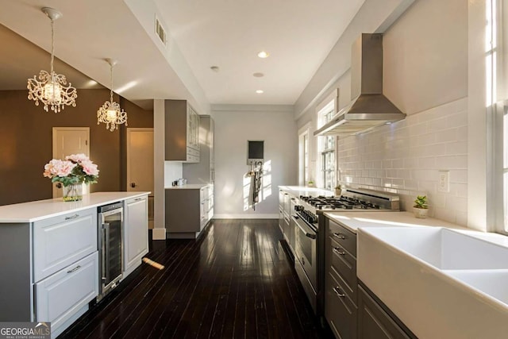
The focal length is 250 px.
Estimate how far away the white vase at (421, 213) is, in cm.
169.1
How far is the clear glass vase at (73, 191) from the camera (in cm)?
246.3
